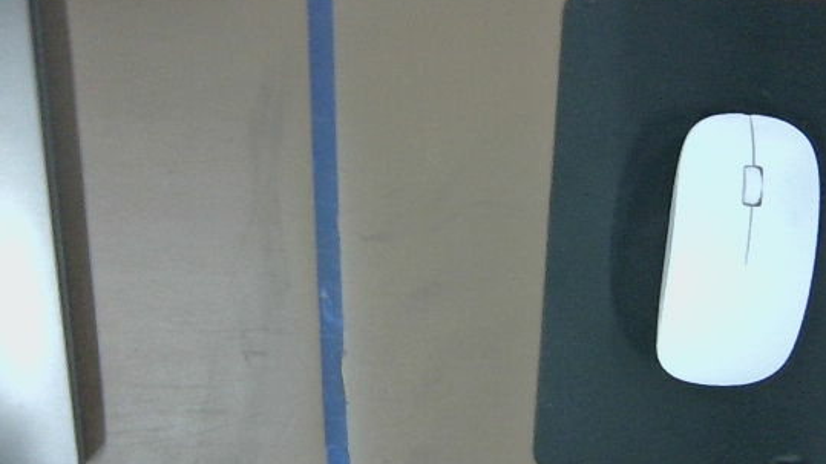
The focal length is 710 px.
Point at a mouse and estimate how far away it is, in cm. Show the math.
Pixel: (740, 248)
Edge pixels: (724, 384), (758, 115)
Span in the image = √((758 - 724)² + (384 - 115)²) = 271 px
True span ≈ 11.0 cm
Depth = focal length × true span / span in the image = 710 × 11.0 / 271 = 28.8 cm
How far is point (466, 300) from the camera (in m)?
0.300
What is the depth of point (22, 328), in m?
0.288
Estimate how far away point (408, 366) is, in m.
0.305
